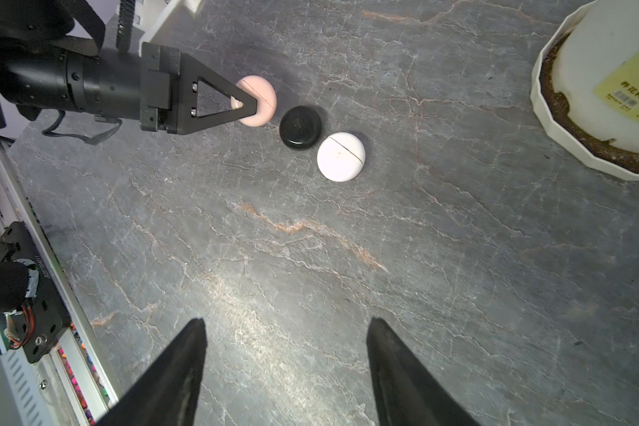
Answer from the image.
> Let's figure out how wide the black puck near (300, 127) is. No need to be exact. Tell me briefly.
The black puck near (300, 127): about 5 cm.
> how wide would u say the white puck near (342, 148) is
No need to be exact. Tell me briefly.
Probably around 5 cm.
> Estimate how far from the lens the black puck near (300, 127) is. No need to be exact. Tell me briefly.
About 29 cm.
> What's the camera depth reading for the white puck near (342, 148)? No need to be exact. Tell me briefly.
Close to 27 cm.
